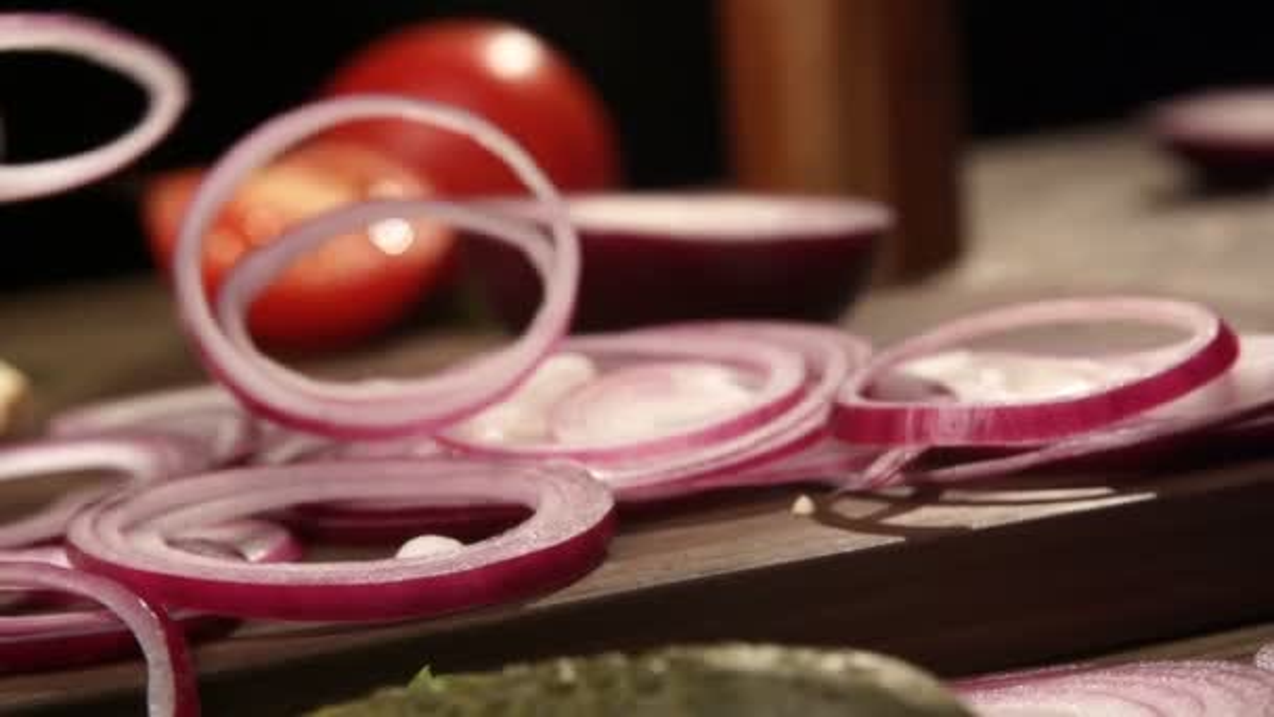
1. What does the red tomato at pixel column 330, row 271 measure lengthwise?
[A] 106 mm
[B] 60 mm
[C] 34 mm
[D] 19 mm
B
